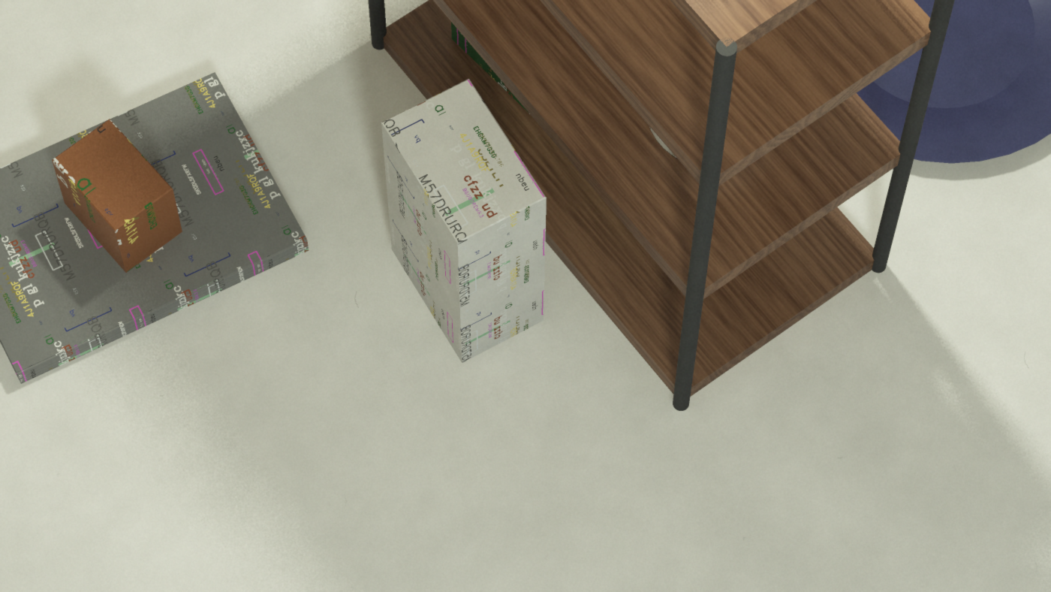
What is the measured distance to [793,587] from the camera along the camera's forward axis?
194.0 centimetres

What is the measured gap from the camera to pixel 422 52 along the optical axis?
208.9 centimetres

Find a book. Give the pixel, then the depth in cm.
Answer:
(84, 282), 201.1 cm

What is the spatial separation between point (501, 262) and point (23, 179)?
358mm

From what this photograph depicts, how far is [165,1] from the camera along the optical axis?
2.123 metres

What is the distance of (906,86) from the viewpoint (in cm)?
209.2

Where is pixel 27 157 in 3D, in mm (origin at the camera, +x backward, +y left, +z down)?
(-2051, 338, -94)

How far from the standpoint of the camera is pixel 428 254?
1938 millimetres

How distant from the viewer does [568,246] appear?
202.6 cm

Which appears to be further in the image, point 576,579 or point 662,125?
point 576,579

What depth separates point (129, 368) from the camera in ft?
6.573

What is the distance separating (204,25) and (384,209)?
0.193 meters

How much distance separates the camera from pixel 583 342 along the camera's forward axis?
2.013m

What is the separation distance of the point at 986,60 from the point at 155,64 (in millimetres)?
578

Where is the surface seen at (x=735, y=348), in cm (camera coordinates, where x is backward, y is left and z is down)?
(-199.5, -13.8, 3.4)

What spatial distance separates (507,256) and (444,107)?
102 millimetres

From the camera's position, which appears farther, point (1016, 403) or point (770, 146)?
point (1016, 403)

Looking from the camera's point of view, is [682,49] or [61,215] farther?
[61,215]
